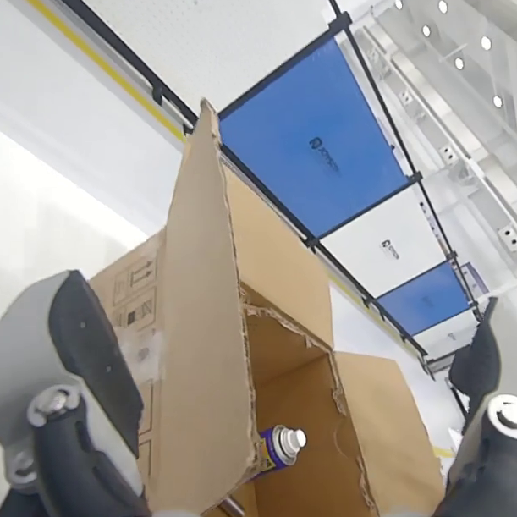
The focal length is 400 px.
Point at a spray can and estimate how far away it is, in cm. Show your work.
Pixel: (275, 445)
Endpoints: (281, 425), (281, 469)
Apparent size = 469 − 425 = 44 px
Physical size ≈ 4.6 cm
Depth = focal length × physical size ÷ apparent size = 400 × 4.6 ÷ 44 = 41.8 cm
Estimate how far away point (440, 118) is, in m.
9.48
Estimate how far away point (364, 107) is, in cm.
263.2
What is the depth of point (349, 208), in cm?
334.3
